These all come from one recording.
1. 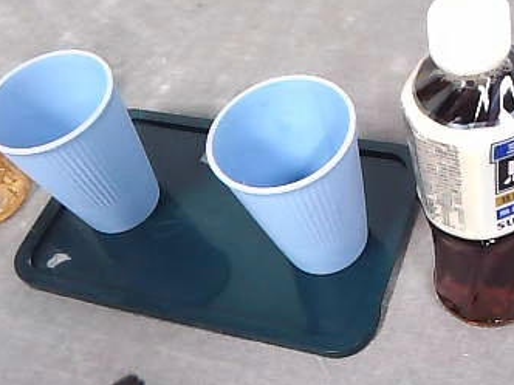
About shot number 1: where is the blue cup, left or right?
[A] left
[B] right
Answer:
[A]
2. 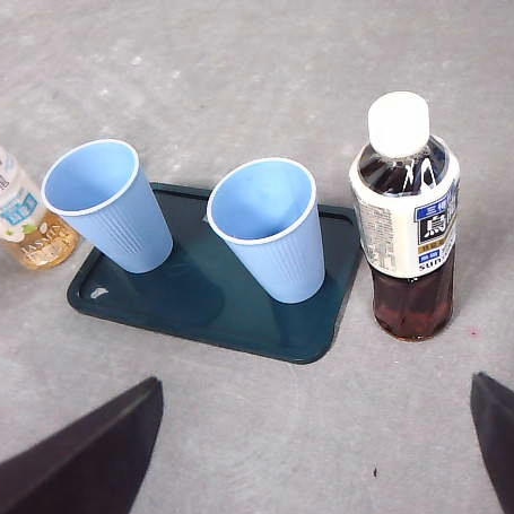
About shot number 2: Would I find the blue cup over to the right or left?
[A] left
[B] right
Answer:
[A]
